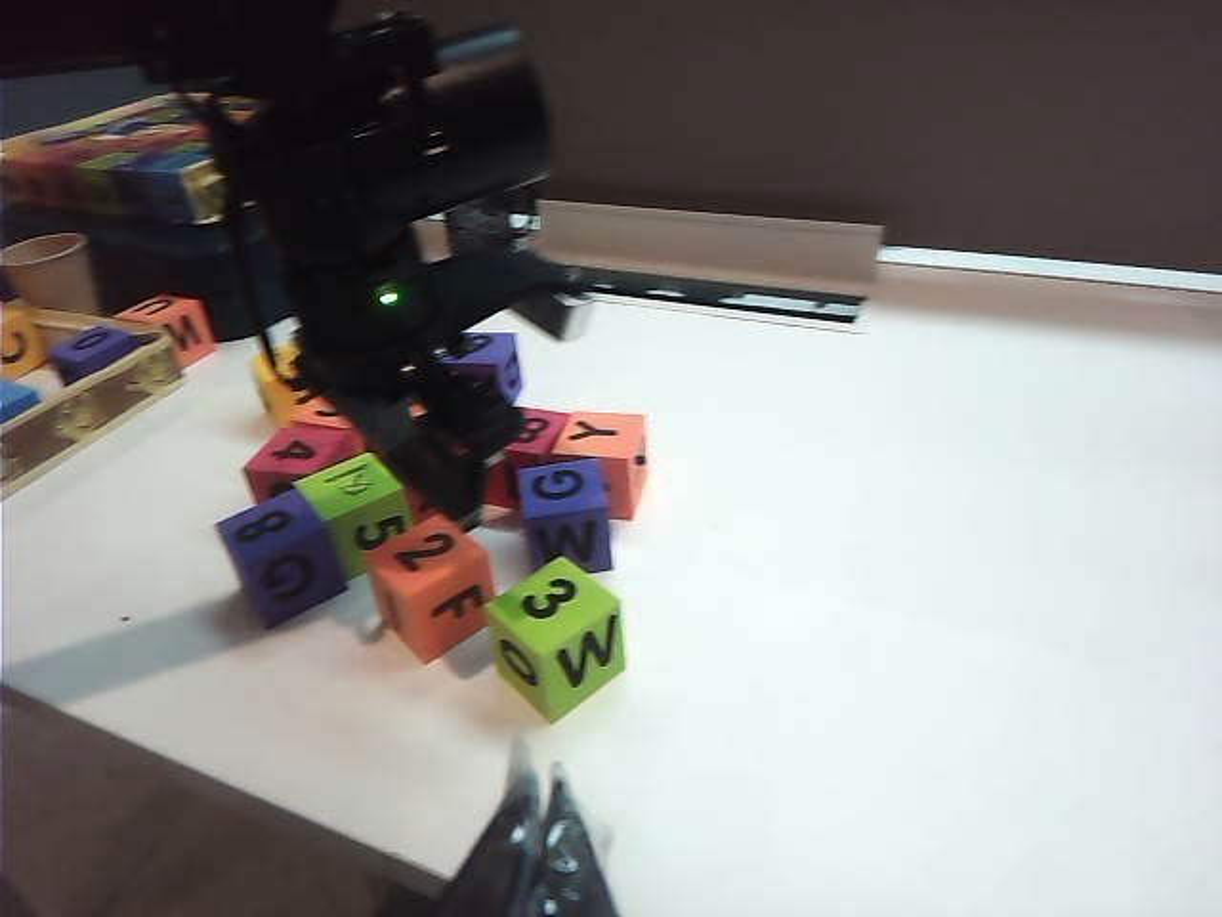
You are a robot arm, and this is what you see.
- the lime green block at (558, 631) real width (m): 0.072
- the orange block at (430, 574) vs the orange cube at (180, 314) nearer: orange block
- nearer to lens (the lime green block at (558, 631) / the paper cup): lime green block
